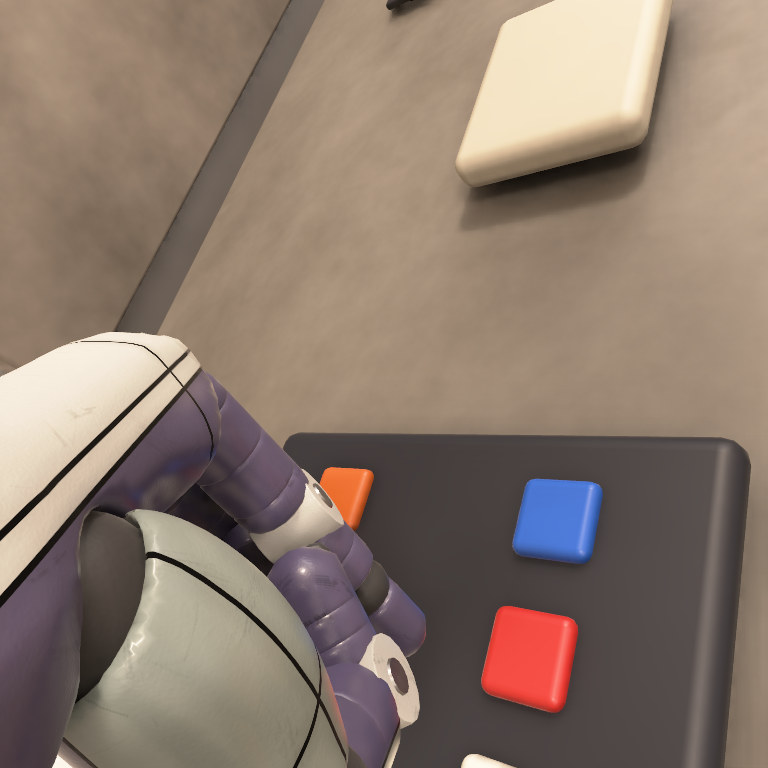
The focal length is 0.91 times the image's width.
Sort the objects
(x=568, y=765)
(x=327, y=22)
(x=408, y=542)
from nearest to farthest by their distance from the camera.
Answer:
(x=568, y=765), (x=408, y=542), (x=327, y=22)

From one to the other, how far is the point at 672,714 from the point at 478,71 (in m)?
0.406

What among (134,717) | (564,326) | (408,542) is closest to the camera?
(134,717)

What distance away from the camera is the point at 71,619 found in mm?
68

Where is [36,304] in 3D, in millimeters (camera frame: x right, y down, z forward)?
(-280, -64, 564)

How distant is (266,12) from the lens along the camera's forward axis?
765mm

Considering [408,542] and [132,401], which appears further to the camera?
[408,542]

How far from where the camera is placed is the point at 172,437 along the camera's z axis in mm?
104

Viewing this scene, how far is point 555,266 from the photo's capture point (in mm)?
335

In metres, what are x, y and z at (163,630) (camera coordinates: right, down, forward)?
(-0.024, 0.027, 0.076)

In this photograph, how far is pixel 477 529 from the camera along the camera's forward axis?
0.253 meters

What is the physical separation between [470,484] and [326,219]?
27.5cm

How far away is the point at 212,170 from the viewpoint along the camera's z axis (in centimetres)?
78.1

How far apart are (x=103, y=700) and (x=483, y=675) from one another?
16.9 cm

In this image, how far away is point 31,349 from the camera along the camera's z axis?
0.559 meters

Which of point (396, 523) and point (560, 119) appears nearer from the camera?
point (396, 523)

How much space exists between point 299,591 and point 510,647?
0.376ft

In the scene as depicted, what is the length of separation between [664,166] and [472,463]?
0.568 feet

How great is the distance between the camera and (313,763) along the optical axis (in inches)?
3.44

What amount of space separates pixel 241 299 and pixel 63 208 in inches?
8.13

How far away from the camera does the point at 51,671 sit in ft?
0.210

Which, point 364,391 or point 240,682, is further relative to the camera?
point 364,391

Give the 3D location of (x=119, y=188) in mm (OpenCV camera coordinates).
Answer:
(-235, -174, 623)
